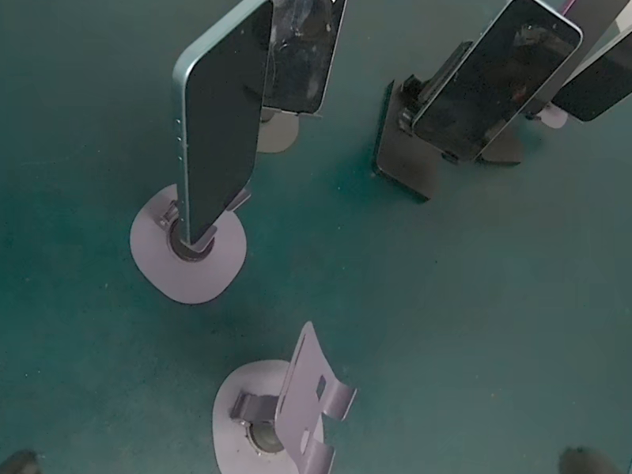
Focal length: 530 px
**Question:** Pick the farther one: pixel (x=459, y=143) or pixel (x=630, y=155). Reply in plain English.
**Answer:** Out of pixel (x=459, y=143) and pixel (x=630, y=155), the one further from the camera is pixel (x=630, y=155).

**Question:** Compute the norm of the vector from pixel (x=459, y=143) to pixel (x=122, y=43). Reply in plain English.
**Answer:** Pixel (x=122, y=43) lies at a distance from pixel (x=459, y=143) of about 0.308 meters.

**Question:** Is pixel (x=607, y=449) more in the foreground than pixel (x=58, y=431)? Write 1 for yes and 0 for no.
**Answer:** 0

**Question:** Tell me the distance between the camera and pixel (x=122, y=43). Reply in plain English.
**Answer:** Relative to the camera, pixel (x=122, y=43) sits at a depth of 0.418 meters.

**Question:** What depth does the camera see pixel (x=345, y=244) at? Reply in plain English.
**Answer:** From the lens, pixel (x=345, y=244) is about 0.465 meters away.

